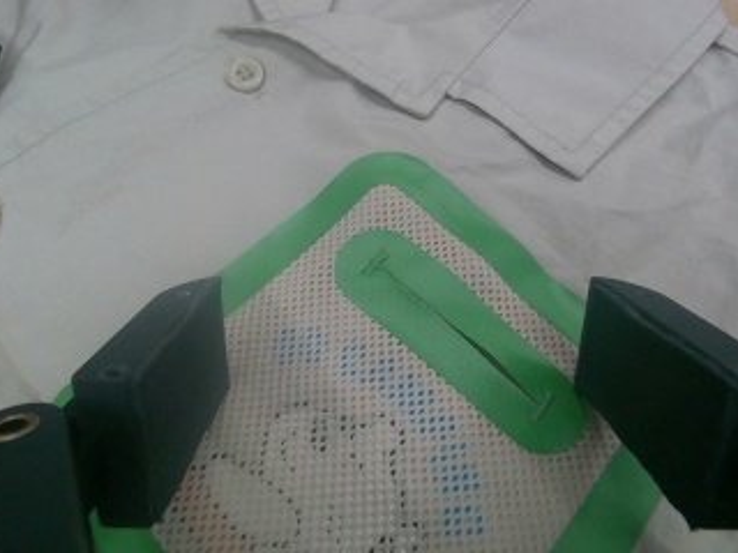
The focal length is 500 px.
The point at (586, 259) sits 11.2 cm from the camera.
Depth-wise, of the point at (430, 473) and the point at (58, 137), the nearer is the point at (430, 473).
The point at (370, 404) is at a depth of 9.6 cm.
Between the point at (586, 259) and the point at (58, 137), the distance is 13.0 cm.
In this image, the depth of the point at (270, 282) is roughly 11.0 cm.
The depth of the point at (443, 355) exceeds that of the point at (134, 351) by 3.7 cm.
